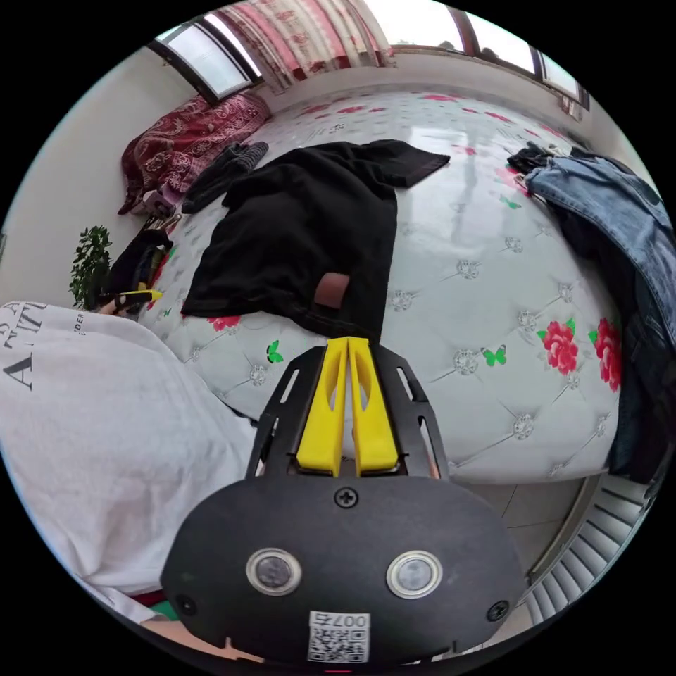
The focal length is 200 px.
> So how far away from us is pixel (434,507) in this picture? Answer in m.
Relative to the camera, pixel (434,507) sits at a depth of 0.039 meters.
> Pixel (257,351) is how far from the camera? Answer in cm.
Measured from the camera, pixel (257,351) is 32.7 centimeters away.
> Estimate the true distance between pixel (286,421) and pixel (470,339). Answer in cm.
distance from pixel (286,421) to pixel (470,339) is roughly 25.4 centimeters
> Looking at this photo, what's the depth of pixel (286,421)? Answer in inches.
The z-distance from the camera to pixel (286,421) is 2.9 inches.
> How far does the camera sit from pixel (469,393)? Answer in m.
From the lens, pixel (469,393) is about 0.216 meters away.
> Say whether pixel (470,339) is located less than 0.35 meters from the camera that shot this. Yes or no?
Yes.
